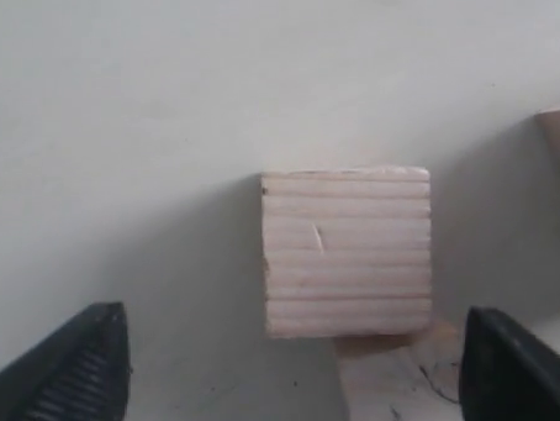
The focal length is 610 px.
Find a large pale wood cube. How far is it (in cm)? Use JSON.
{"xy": [345, 233], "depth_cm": 17.8}
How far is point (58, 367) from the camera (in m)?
0.09
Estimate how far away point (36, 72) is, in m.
0.22
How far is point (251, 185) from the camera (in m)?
0.23
